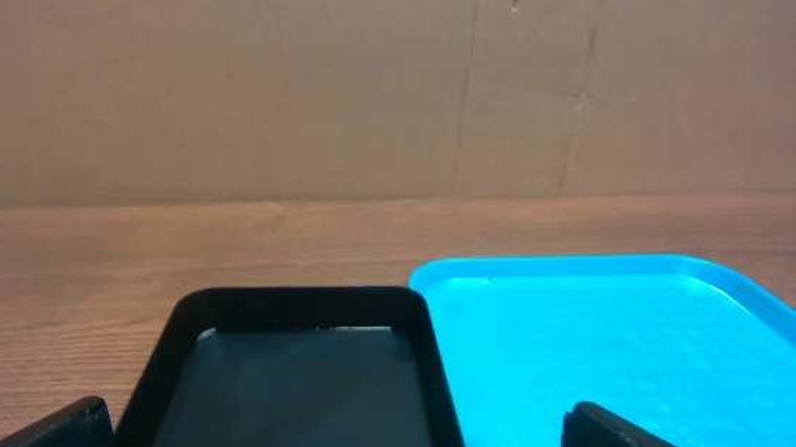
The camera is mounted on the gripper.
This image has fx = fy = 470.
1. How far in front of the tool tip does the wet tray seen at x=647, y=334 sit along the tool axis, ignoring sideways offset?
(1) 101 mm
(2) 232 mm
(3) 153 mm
(2) 232 mm
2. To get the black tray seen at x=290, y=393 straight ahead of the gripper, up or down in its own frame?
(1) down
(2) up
(1) down
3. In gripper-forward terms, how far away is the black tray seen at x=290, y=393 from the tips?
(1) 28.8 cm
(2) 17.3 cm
(2) 17.3 cm
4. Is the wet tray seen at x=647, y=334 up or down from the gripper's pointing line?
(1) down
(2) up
(1) down
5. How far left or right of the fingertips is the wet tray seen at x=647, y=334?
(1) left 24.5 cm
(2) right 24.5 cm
(2) right 24.5 cm
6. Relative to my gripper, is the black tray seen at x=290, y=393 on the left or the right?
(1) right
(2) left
(2) left
